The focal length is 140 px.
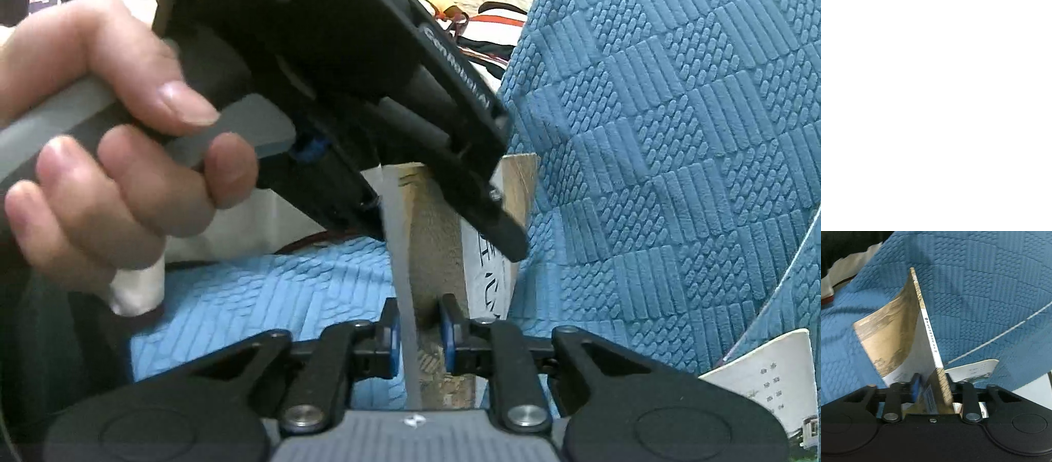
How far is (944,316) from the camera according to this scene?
0.35 metres

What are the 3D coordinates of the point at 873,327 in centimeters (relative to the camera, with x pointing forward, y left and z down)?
(25.0, 12.1, -3.6)

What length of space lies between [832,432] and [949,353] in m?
0.39

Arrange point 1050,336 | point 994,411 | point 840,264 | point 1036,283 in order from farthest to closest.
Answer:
point 1050,336
point 1036,283
point 840,264
point 994,411

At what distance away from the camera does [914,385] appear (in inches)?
4.17

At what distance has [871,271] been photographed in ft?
0.82

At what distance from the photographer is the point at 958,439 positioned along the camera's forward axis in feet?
0.15

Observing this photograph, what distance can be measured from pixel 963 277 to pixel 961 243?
83 millimetres

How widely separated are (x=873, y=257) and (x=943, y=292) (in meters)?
0.18

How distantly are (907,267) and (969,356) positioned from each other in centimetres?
30.0

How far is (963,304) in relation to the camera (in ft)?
1.08

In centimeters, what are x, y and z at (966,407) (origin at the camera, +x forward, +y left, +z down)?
(7.0, -1.6, 3.3)

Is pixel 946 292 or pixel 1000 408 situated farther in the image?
pixel 946 292

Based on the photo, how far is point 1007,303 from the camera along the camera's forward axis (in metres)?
0.32

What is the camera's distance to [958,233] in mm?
214

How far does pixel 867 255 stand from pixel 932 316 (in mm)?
225

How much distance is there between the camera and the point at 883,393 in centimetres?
8.8

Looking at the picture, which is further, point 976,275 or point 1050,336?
point 1050,336

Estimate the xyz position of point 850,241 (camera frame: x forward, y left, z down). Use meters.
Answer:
(0.162, 0.157, -0.194)

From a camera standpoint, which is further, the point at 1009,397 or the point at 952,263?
the point at 952,263

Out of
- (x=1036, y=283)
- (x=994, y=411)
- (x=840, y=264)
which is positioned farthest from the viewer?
(x=1036, y=283)

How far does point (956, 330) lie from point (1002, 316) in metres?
0.13

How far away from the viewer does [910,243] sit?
229 millimetres
